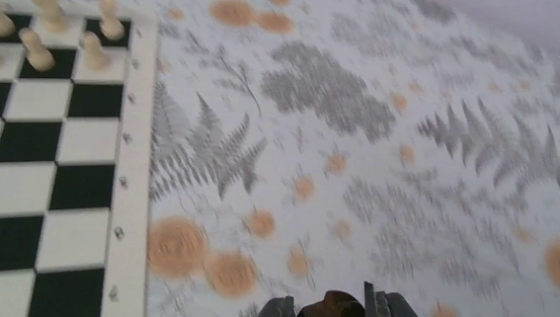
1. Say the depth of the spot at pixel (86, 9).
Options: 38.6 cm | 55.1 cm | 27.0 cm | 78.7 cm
38.6 cm
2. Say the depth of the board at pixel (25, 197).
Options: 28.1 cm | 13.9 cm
28.1 cm
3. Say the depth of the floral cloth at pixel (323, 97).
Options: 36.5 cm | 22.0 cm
36.5 cm
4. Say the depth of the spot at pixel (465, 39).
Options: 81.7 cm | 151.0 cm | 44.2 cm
44.2 cm
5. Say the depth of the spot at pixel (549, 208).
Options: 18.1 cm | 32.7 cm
32.7 cm
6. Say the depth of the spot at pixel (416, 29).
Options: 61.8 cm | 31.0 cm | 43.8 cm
43.8 cm
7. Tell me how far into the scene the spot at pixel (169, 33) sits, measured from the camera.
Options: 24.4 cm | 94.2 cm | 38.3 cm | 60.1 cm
38.3 cm
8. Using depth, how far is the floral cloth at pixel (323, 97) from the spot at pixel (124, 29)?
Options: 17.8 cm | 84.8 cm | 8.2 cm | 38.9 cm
17.8 cm
